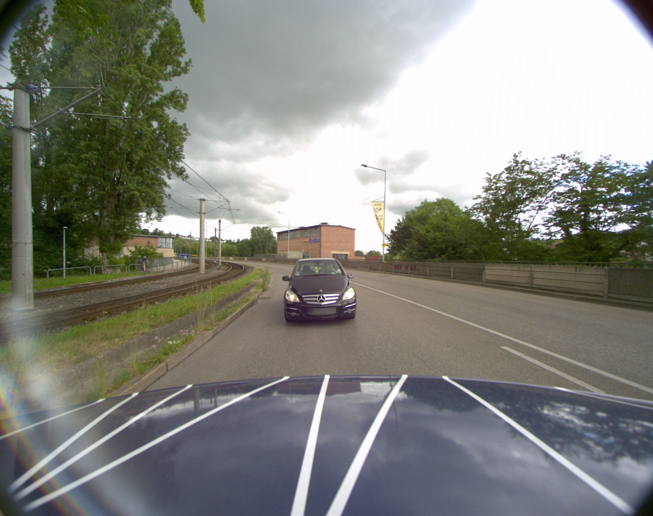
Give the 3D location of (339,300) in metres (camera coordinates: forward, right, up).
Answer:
(5.18, 0.27, -0.90)

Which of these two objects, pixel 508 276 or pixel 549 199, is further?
pixel 549 199

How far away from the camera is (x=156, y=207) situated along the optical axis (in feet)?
78.2

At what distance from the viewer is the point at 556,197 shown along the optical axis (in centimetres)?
1521

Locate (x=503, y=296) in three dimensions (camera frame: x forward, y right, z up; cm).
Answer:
(886, 680, -139)

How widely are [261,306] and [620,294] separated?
1094 centimetres

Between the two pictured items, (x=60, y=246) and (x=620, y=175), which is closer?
(x=620, y=175)

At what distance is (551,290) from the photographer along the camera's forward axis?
8219 millimetres

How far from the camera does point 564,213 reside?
15.0 metres

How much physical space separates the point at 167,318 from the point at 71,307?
237 inches

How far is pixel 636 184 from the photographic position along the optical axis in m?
11.7

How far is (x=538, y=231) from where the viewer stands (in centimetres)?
1691

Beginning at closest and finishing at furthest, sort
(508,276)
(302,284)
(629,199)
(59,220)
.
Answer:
1. (302,284)
2. (508,276)
3. (629,199)
4. (59,220)

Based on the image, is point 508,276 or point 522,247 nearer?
point 508,276

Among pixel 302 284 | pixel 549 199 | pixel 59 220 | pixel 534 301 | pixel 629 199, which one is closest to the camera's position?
pixel 302 284

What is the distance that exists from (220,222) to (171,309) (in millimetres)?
31485

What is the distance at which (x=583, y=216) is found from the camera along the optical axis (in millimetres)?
13976

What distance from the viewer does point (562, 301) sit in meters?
7.47

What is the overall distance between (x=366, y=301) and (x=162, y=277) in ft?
60.4

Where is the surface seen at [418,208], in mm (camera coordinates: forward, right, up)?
(40738, 16192, 9222)

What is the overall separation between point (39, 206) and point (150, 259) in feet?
31.3

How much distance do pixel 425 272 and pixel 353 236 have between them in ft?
144

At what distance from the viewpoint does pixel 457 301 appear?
8.18 metres
